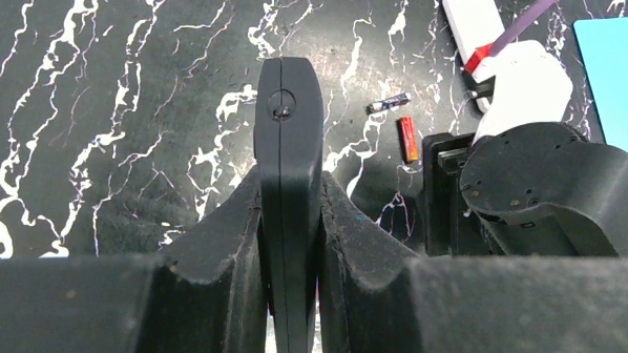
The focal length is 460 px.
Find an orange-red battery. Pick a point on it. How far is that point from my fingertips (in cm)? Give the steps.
Where the fingertips would meet: pixel (293, 179), depth ≈ 14.9 cm
Orange-red battery: pixel (405, 123), depth ≈ 43.7 cm
Forward = object depth - fingertip depth = 43.7 - 14.9 = 28.8 cm
Right of the fingertips ≈ 10.4 cm
Down from the fingertips ≈ -1.9 cm
Distance = √(forward² + right² + down²) = √(28.8² + 10.4² + (-1.9)²) = 30.7 cm
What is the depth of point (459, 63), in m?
0.470
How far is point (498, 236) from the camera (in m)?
0.209
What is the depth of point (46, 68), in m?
0.378
